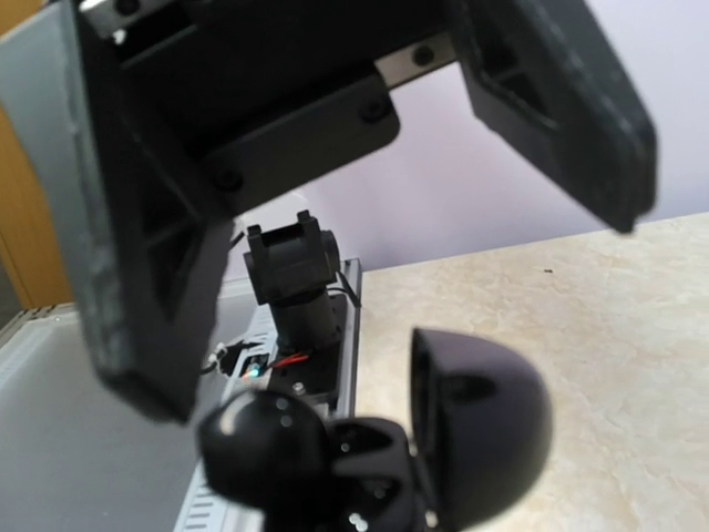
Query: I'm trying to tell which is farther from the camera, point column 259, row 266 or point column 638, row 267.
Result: point column 638, row 267
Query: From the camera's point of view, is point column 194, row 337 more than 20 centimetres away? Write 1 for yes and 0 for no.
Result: 0
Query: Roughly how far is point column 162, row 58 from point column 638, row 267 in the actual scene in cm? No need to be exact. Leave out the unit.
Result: 61
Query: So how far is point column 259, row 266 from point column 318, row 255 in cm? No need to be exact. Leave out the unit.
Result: 5
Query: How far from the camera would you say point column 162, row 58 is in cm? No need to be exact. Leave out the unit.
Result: 11
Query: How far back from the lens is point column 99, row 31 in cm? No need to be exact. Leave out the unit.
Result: 11
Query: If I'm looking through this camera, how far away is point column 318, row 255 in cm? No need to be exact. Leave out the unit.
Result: 52
